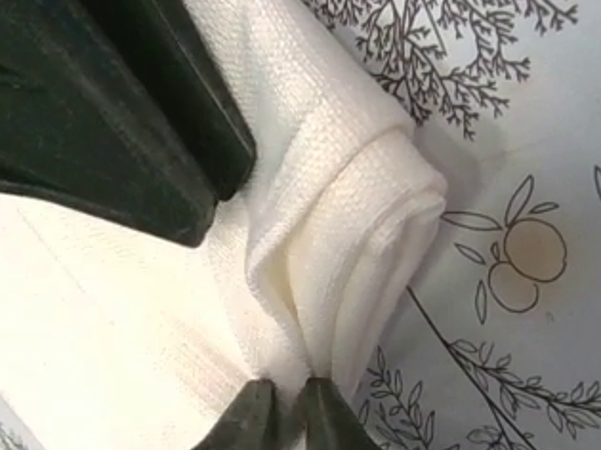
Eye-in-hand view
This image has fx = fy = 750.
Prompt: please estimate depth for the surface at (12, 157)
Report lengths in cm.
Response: 12.7 cm

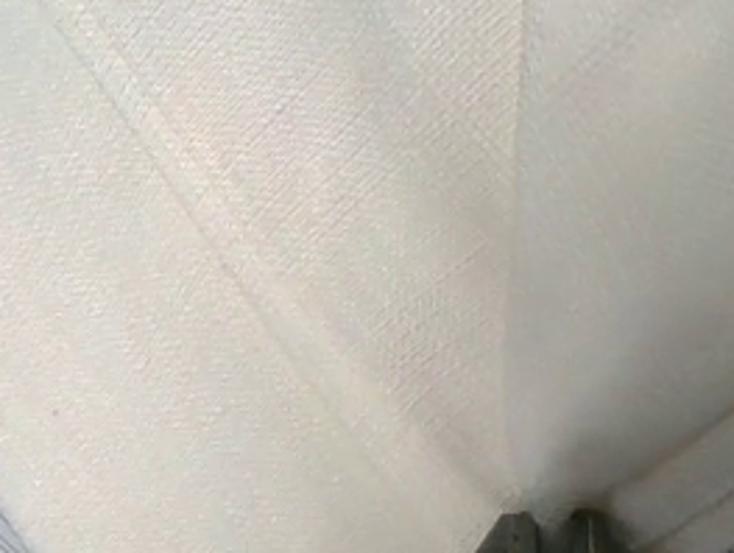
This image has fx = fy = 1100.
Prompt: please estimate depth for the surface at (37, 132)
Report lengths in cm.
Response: 18.1 cm

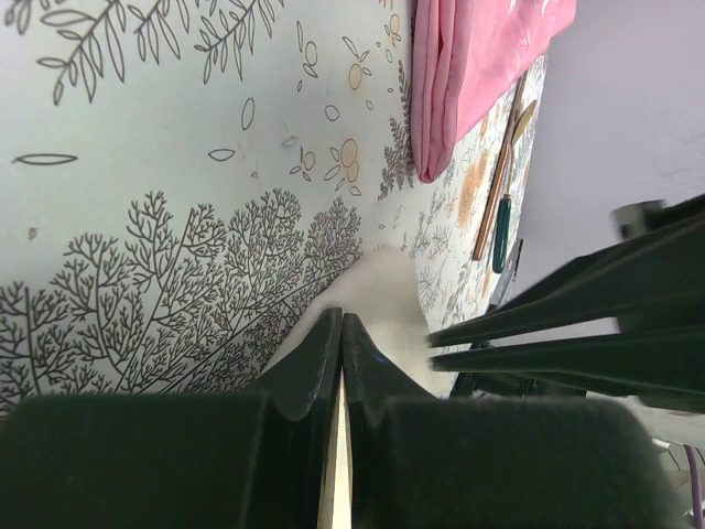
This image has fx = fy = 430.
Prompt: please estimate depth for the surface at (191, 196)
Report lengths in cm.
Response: 9.0 cm

